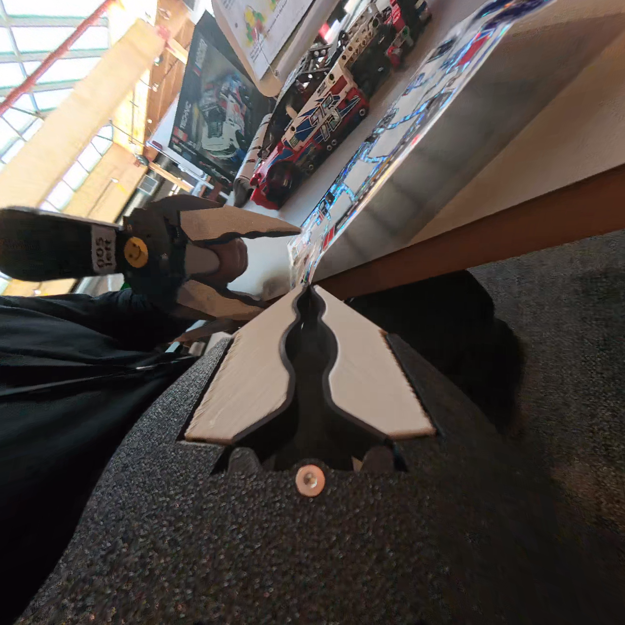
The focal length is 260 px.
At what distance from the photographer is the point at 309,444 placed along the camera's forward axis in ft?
0.878

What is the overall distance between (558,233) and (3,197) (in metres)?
6.337

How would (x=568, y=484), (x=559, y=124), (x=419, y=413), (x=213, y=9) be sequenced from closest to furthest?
(x=419, y=413) → (x=559, y=124) → (x=568, y=484) → (x=213, y=9)

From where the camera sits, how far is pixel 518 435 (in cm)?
60.3

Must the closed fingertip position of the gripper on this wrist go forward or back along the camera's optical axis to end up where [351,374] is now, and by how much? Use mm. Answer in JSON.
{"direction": "back", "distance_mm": 72}

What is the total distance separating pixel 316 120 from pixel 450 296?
0.263 metres

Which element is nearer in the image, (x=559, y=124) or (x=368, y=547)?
(x=368, y=547)

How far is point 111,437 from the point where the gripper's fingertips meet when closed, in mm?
232

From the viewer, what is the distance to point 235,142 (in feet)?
2.815

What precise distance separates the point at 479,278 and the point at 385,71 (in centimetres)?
73.4

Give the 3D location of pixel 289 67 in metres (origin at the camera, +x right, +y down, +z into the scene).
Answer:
(-0.049, -0.512, 0.548)

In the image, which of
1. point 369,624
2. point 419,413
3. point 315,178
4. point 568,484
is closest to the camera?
point 369,624

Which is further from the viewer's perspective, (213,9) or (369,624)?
(213,9)

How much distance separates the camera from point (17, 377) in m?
0.237

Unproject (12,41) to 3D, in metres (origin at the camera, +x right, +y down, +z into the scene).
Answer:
(-5.031, -4.545, 4.403)

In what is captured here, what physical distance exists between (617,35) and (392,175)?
0.089m

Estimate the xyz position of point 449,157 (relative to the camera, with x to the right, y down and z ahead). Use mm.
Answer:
(65, -74, 125)

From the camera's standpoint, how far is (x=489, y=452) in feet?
0.199

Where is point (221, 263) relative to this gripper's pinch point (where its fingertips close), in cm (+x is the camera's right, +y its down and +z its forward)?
(-8.8, -3.3, 10.1)

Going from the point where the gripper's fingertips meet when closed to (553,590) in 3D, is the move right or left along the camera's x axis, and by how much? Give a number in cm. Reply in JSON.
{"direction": "right", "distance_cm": 3.7}

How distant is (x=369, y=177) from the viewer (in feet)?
0.595

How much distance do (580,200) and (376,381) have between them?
3.79 inches

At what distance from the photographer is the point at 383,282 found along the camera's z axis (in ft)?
0.566

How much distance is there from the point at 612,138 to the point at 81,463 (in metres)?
0.355

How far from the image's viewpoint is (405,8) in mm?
232

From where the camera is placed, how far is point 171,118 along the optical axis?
121.72 inches

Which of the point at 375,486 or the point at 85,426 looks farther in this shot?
the point at 85,426
